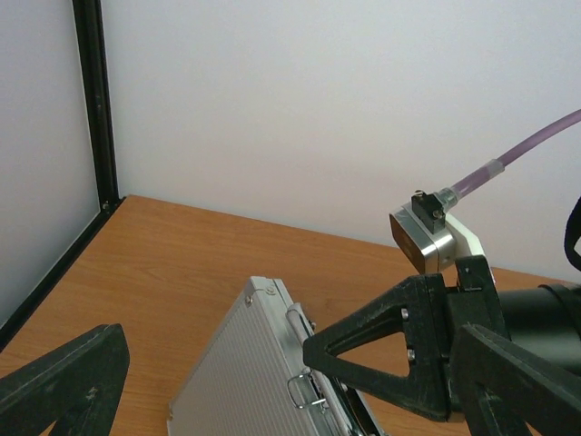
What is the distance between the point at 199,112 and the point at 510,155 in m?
0.53

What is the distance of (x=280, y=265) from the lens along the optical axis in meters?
0.66

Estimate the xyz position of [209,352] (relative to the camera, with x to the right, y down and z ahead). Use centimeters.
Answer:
(-6.9, 11.8, 31.4)

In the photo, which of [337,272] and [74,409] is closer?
[74,409]

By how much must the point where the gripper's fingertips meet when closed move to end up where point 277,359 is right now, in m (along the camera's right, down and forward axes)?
(-0.007, 0.059, 0.142)

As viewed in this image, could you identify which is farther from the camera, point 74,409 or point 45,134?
point 45,134

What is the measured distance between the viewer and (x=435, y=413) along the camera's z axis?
0.511ft

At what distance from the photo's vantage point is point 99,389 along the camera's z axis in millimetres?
82

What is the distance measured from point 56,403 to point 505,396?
9.0cm

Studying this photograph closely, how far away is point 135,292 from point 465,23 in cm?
64.1

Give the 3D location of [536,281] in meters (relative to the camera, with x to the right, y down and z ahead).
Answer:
(0.558, 0.137, 0.788)

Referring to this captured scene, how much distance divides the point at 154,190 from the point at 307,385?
61.1 centimetres

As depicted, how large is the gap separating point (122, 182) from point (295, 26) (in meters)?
0.45

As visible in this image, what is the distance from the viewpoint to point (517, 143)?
2.062ft

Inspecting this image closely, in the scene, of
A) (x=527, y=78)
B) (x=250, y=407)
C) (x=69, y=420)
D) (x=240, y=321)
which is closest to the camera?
(x=69, y=420)

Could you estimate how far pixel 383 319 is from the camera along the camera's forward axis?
0.20 meters

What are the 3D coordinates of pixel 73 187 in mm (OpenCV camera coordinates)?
(-379, -57, 622)

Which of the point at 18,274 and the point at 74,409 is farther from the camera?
the point at 18,274

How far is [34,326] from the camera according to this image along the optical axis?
46.2cm

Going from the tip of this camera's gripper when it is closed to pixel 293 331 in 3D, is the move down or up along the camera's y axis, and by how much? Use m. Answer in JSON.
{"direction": "down", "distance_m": 0.042}

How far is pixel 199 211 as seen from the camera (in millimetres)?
737

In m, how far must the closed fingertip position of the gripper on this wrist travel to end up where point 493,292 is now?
0.11

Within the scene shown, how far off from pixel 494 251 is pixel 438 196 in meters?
0.68

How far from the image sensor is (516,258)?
78.6 cm

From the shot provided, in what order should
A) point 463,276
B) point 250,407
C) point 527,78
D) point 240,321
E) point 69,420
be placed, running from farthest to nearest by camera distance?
point 527,78 > point 240,321 > point 250,407 > point 463,276 > point 69,420

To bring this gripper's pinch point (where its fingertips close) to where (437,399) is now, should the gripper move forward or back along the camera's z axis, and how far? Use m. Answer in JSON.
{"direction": "forward", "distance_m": 0.061}

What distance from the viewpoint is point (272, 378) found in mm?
239
